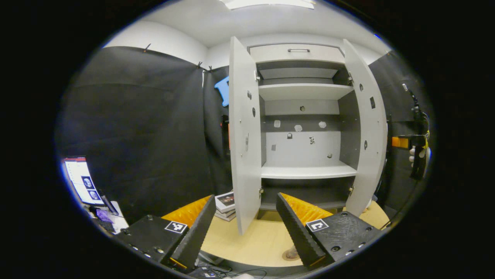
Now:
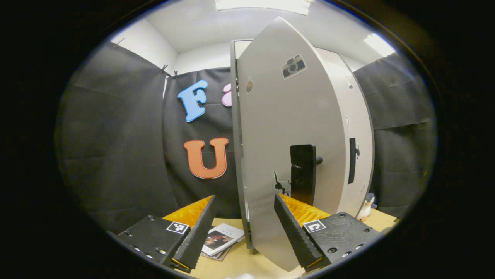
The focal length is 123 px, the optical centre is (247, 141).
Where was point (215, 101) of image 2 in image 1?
hidden
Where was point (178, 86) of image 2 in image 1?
[214, 78]
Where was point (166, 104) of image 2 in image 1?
[205, 93]
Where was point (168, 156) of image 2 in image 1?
[208, 133]
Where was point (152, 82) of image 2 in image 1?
[192, 76]
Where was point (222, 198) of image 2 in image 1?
hidden
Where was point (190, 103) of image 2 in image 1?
[225, 92]
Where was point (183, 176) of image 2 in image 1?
[218, 149]
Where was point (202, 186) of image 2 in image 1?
hidden
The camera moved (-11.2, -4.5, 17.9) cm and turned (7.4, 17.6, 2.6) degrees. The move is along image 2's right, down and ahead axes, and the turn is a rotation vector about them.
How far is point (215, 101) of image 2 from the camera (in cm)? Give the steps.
Same point in image 1: hidden, so can't triangulate
Depth by eye: about 82.3 cm
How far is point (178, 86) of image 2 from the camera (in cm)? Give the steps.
Same point in image 1: (214, 78)
Lens distortion: too large to triangulate
Depth by eye: about 79.6 cm
